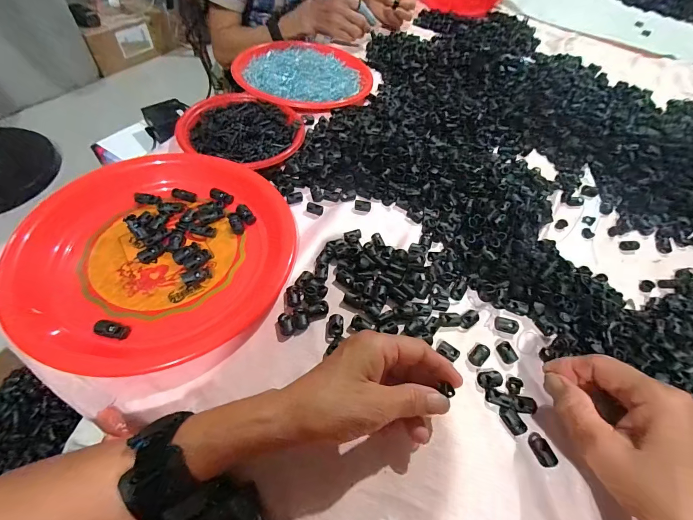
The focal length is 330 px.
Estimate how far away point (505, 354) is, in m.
0.319
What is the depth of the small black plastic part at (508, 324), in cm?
33.8
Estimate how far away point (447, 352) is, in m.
0.313
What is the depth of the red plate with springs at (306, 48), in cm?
56.4
